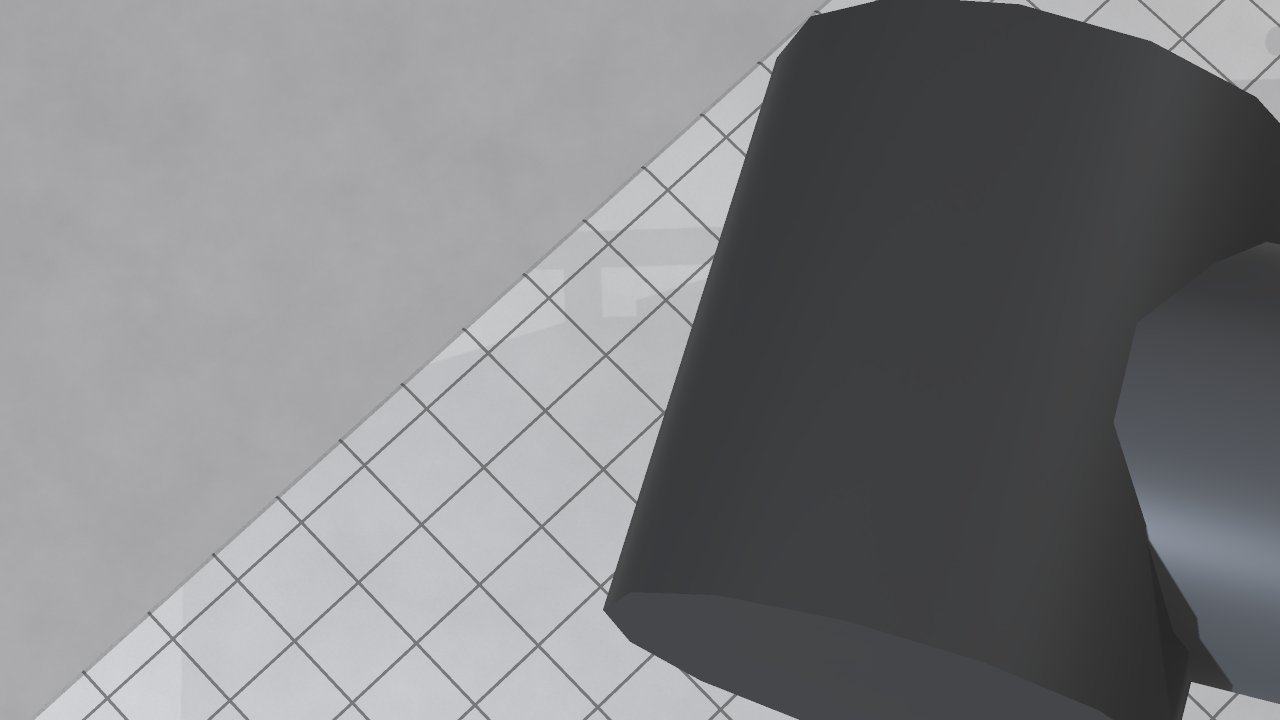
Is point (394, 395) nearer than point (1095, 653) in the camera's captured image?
No

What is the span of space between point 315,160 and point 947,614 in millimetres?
1340

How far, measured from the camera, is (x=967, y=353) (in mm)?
360

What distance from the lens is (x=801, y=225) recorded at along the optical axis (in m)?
0.379

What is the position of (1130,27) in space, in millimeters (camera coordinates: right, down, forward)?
(188, -127, 1009)

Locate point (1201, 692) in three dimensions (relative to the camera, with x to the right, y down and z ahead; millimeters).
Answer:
(199, 118, 934)

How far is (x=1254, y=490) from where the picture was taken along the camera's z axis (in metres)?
0.357

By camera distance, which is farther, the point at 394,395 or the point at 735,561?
the point at 394,395

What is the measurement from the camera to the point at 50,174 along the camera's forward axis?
5.431ft

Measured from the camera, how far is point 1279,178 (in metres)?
0.387

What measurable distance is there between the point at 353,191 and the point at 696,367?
1282 mm

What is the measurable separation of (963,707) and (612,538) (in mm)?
574

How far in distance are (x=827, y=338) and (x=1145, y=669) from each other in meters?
0.063

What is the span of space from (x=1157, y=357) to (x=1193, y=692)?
596 mm

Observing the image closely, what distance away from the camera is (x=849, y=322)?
1.203 feet

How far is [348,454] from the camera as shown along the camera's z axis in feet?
3.151

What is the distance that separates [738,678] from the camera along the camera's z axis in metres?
0.412

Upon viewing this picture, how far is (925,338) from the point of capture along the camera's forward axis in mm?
361

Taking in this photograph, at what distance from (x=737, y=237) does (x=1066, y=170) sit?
0.171 ft

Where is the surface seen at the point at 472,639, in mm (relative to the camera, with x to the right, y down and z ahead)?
(-60, 100, 940)

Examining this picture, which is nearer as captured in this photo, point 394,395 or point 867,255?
point 867,255
